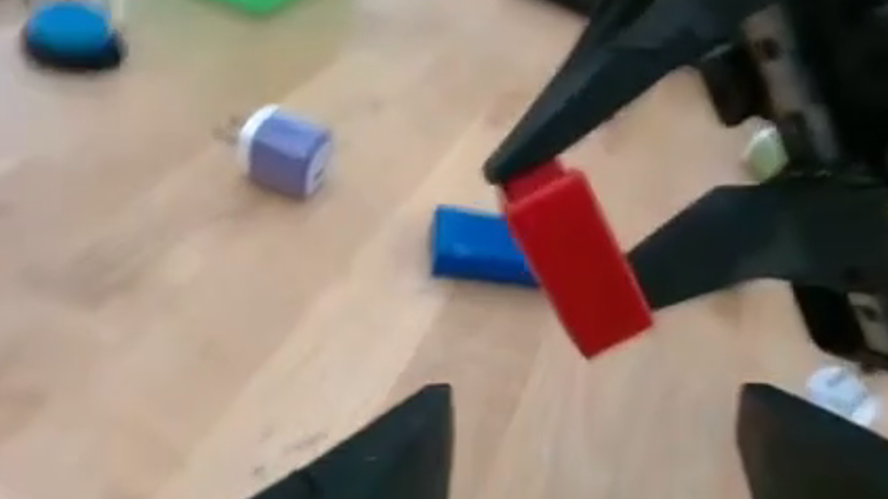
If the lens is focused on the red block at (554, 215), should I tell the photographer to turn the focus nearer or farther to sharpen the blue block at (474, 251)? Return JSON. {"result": "farther"}
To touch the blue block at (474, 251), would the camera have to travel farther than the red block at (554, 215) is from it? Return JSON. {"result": "yes"}
